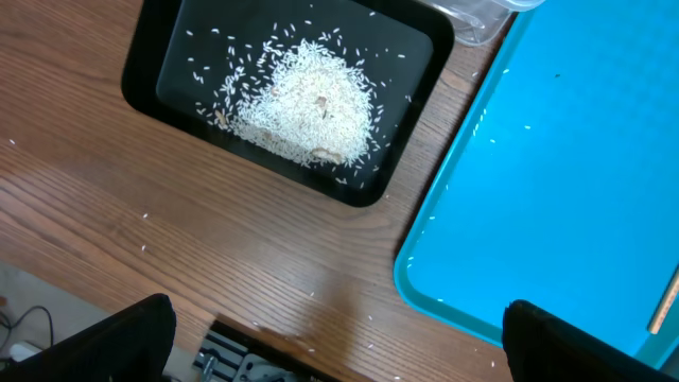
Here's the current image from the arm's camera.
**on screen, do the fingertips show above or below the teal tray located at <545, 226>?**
Below

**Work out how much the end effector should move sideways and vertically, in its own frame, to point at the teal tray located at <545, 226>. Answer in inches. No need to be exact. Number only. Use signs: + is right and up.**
[+8, -5]

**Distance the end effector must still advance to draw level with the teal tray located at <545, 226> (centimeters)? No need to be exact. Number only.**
23

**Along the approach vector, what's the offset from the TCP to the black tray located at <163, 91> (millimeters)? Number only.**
293

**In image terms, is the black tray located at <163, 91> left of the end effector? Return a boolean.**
True

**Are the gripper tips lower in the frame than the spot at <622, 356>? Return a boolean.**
False

